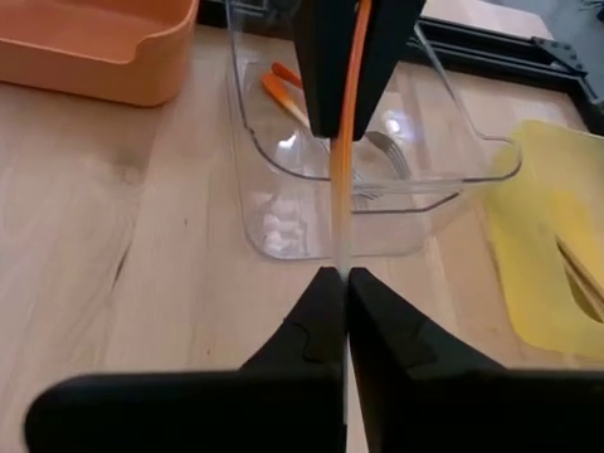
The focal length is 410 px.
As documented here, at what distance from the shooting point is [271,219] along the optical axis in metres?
0.312

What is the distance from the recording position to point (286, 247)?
30.2cm

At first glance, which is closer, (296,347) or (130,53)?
(296,347)

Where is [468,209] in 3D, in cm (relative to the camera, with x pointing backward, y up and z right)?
(-36.4, 1.5, 14.9)

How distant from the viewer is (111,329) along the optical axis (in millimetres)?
245

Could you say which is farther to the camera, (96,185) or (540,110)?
(540,110)

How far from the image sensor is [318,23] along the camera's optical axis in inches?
3.79

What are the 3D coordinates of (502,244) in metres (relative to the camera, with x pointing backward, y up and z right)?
(-0.336, -0.015, 0.166)

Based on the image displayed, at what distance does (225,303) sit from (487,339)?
190 mm

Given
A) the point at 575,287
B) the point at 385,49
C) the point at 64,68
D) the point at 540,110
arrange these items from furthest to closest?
the point at 540,110 → the point at 575,287 → the point at 64,68 → the point at 385,49

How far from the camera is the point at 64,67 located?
0.303m

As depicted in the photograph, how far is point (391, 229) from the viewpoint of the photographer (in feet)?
1.091

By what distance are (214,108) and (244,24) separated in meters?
0.132

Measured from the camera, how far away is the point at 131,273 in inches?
10.45

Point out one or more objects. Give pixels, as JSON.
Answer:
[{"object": "clear tray", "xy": [316, 215]}]

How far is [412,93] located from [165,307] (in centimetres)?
33.8

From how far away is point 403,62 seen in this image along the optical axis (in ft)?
1.549

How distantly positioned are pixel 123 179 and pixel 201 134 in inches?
3.01
